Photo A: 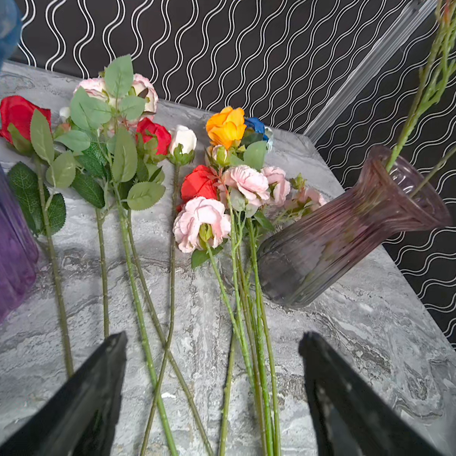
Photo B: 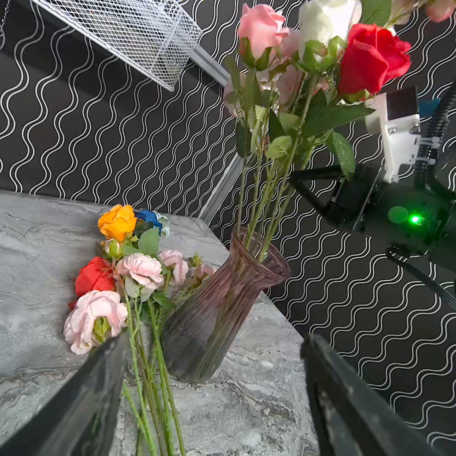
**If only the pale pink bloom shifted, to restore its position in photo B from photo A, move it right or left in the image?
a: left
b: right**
a

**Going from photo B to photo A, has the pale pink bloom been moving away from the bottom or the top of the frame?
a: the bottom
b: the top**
a

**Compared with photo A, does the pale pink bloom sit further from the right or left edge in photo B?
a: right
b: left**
a

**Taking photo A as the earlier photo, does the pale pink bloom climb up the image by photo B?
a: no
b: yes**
a

